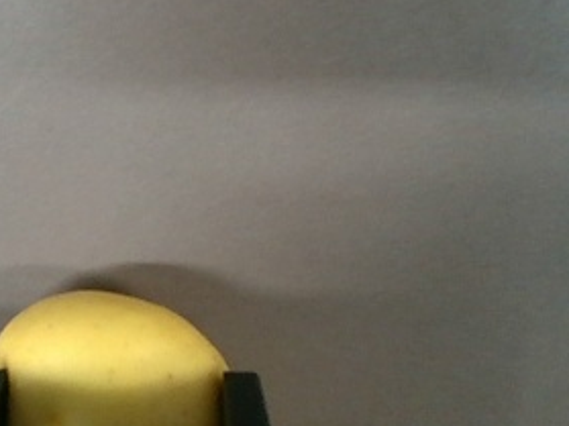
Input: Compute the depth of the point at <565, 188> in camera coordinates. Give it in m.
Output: 0.178
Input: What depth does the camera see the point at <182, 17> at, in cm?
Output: 16.1
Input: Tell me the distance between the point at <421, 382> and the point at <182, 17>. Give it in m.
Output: 0.098
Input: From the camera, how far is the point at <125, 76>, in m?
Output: 0.163
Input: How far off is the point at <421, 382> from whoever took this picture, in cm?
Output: 18.8
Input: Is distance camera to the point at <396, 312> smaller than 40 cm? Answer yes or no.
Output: yes
